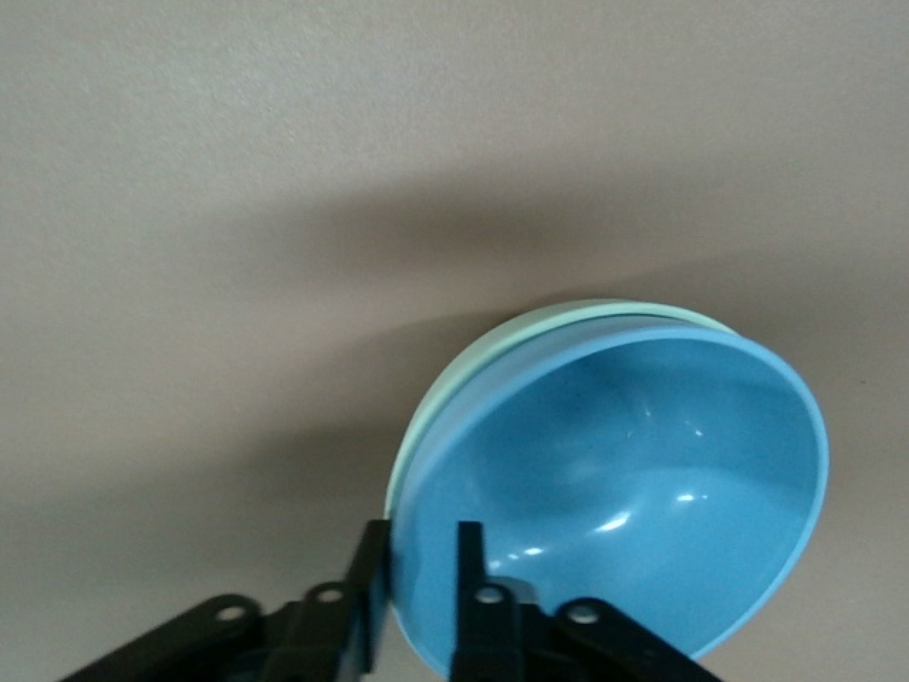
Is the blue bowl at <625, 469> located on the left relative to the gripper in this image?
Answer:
No.
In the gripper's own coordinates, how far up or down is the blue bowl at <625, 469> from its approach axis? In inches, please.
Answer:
Up by 0.4 inches.
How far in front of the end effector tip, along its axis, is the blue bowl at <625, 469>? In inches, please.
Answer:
~2.1 inches.
